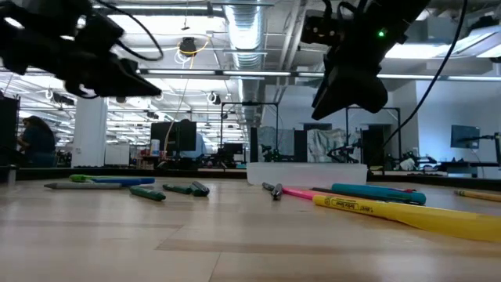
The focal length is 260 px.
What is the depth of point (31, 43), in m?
0.365
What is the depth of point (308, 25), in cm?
28.9
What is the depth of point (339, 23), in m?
0.287
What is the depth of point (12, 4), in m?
0.359
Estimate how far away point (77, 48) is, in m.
0.315
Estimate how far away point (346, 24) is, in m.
0.292
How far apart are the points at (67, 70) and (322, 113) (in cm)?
33.5
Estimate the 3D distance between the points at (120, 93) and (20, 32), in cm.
15.6
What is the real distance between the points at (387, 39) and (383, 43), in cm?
0.6
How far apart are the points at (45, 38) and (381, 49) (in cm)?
45.8
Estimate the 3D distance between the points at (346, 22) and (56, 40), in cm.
40.5
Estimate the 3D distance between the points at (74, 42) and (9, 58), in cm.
9.6
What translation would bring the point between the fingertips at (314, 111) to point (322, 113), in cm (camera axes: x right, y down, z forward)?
0.4, 0.5, -2.7
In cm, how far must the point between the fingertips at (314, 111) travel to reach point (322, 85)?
4.0
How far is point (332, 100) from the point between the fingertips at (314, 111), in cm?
4.9
